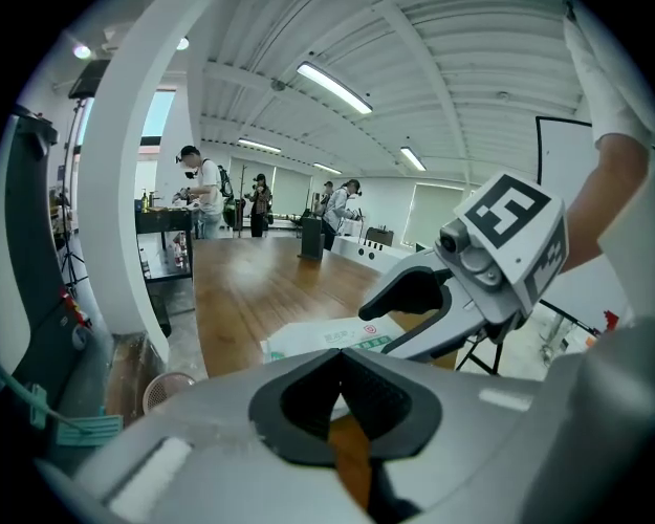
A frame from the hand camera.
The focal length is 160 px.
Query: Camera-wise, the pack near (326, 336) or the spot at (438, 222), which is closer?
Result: That's the pack near (326, 336).
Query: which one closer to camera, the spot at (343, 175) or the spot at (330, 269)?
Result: Should be the spot at (330, 269).
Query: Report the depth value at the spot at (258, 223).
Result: 133.7 inches from the camera.
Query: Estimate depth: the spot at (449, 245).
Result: 4.6 inches, roughly.
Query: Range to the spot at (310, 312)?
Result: About 11.7 inches.
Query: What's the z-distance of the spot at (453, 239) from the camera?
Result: Looks like 4.2 inches.
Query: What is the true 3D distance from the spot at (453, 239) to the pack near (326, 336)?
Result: Around 6.4 inches, point to point.
